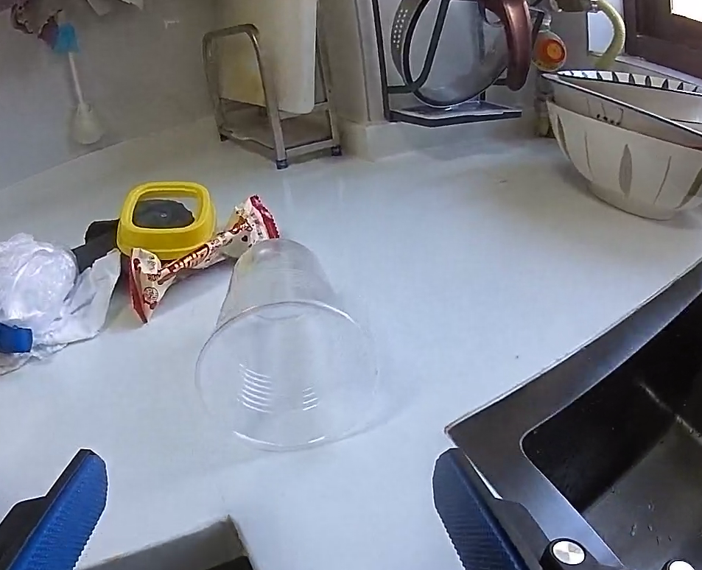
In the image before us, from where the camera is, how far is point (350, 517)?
0.15 meters

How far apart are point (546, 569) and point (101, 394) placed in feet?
0.73

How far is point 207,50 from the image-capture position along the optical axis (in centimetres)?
56.2

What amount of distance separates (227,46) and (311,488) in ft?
1.76

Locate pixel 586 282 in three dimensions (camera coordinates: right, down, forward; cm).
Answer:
(16.2, -0.7, 28.1)

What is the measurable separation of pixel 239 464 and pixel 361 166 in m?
0.38

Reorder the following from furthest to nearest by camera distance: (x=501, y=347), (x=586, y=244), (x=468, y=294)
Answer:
(x=586, y=244) > (x=468, y=294) > (x=501, y=347)

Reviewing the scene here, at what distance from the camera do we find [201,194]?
0.31m

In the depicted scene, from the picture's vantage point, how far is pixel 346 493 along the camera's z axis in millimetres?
162

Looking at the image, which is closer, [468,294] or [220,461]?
[220,461]

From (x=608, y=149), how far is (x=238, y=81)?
1.407 feet

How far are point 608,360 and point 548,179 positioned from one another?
11.20 inches

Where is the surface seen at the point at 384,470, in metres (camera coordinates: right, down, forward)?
(0.015, 0.073, 0.171)

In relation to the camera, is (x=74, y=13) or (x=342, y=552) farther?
(x=74, y=13)

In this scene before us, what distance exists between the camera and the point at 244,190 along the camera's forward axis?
0.45 meters

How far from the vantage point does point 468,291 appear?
0.28 meters

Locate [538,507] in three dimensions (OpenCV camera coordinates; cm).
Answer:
(7.7, 8.2, 15.1)

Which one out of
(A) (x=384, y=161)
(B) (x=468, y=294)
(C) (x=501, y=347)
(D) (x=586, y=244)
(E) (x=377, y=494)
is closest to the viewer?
(E) (x=377, y=494)

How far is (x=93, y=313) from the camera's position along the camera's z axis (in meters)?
0.26

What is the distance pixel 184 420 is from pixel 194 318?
3.24 inches

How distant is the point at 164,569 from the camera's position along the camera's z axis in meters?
0.15

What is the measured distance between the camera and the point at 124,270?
0.28m
